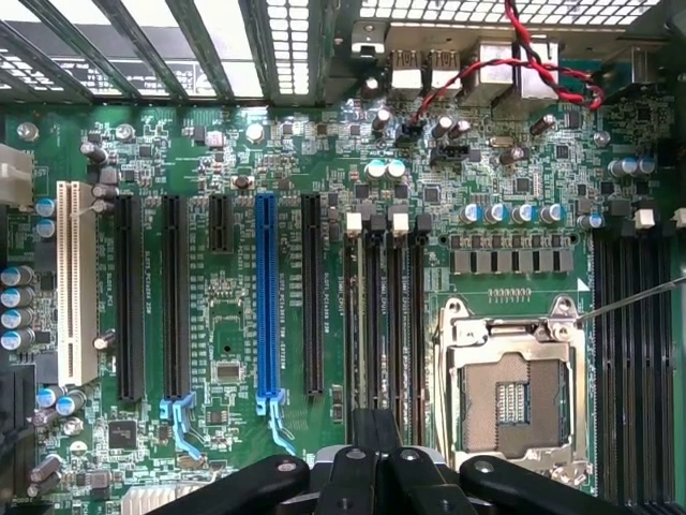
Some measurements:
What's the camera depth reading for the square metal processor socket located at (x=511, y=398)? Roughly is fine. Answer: 8 inches.
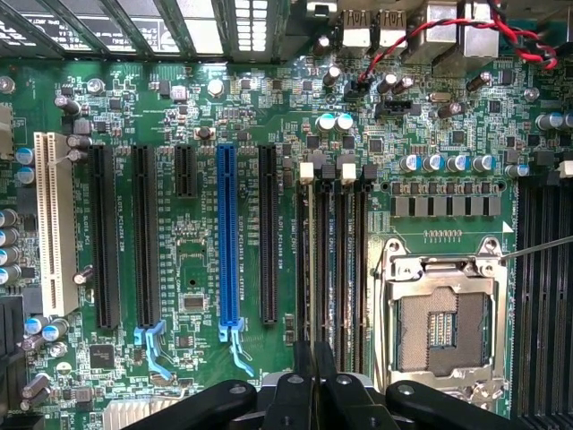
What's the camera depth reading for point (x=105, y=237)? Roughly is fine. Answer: 7 inches.
